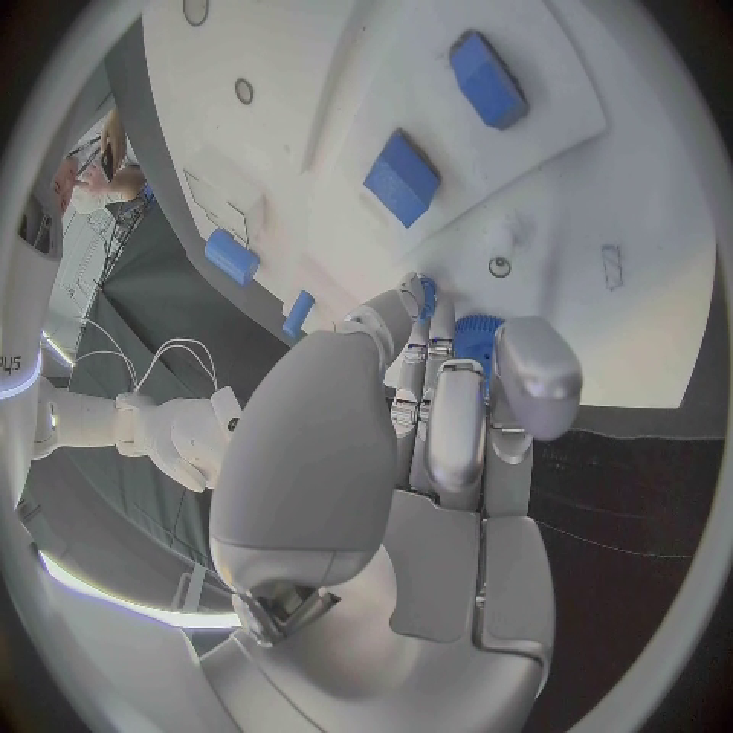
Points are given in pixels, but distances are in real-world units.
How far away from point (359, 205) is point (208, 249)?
0.20 m

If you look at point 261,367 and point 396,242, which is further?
point 261,367

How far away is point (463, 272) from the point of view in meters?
0.10

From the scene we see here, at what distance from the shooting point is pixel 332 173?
0.09m

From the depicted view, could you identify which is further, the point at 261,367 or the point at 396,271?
the point at 261,367

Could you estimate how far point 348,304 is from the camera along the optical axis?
19.2 centimetres

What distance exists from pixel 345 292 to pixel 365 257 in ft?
0.17

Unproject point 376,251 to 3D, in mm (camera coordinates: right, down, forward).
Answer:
(4, -58, 120)

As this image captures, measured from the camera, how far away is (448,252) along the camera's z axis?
0.316ft

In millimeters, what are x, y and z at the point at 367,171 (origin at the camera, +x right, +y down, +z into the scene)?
(-1, -72, 79)

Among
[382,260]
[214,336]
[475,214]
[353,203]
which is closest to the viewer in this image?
[475,214]

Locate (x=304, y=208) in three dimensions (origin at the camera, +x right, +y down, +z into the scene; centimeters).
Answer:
(-4.3, -8.4, 11.7)

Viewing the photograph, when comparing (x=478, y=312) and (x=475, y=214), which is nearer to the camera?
(x=475, y=214)

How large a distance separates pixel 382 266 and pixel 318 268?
2.65 inches

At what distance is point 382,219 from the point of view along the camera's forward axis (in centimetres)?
9.7

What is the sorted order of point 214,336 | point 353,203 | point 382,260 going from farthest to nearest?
point 214,336 → point 382,260 → point 353,203

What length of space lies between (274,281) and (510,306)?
0.27 m

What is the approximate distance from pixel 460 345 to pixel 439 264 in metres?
0.05

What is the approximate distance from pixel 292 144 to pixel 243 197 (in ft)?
0.22

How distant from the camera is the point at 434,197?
7.3 cm

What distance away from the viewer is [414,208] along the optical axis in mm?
63

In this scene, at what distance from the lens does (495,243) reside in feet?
0.25

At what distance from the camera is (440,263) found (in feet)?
0.34
